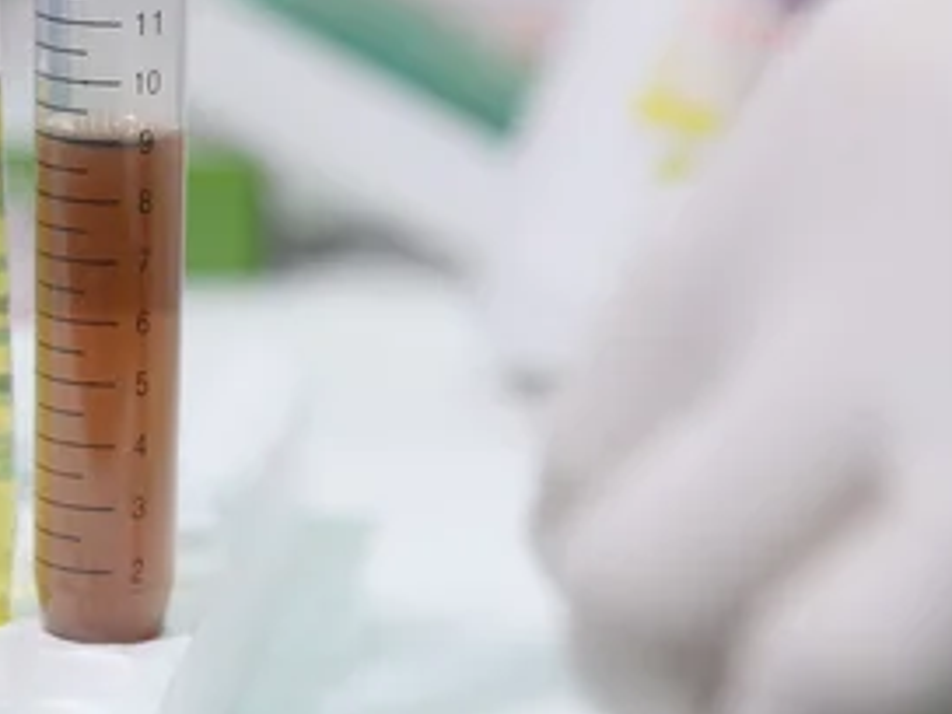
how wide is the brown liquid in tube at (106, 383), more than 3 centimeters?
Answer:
No.
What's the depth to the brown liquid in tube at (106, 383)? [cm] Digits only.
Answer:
40.4
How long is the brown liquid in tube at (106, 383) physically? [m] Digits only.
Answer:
0.053
